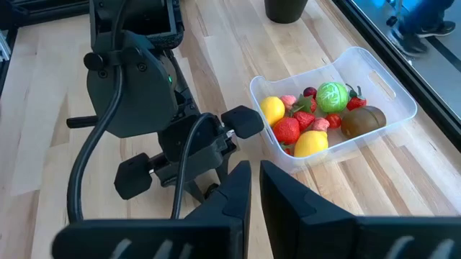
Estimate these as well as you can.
(1) Which 3D move takes the strawberry seen at (285, 129) to the lemon seen at (272, 107), stated as camera left/right, up/down and forward/back distances? [millimetres] Positive means right and down and forward.
Solution: -18, -34, 10
(2) width of the green round produce more than 20 mm?
Solution: yes
(3) which direction does the green round produce have to move sideways to be centered in the pic?
Solution: left
(4) Looking at the gripper camera image, is the lemon narrower than 20 mm?
Solution: no
